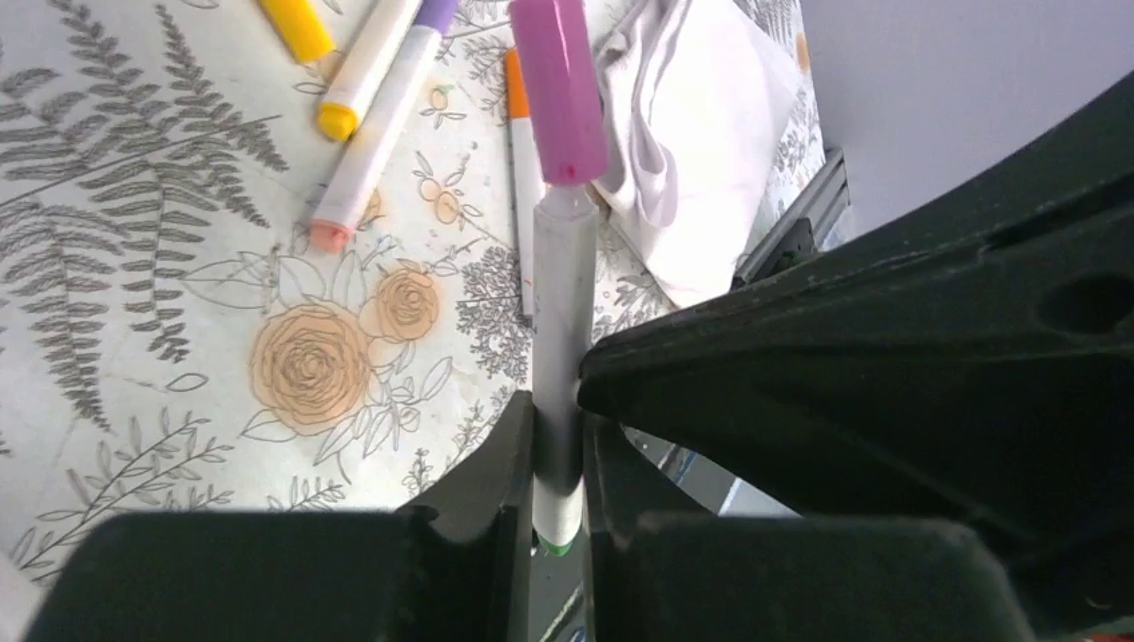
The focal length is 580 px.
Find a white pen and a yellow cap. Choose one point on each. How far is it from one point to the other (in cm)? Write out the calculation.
White pen: at (368, 60), depth ≈ 18.9 cm
Yellow cap: at (336, 114), depth ≈ 18.0 cm
Difference in the image plane ≈ 2.2 cm
Depth difference = 18.9 − 18.0 = 0.9 cm
Total distance = √(difference in the image plane² + depth difference²) = √(2.2² + 0.9²) = 2.4 cm
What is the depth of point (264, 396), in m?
0.17
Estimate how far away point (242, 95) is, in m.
0.17
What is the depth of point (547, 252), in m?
0.11
